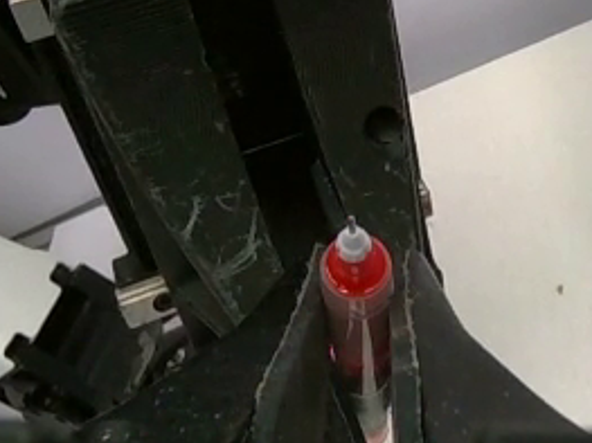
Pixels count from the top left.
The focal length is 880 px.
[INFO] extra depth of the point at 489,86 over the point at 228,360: 57.8 centimeters.
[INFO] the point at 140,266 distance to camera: 21.7 centimeters.
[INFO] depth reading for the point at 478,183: 61.0 centimeters.
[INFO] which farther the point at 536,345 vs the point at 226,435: The point at 536,345.
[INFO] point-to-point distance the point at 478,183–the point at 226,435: 55.2 centimeters.
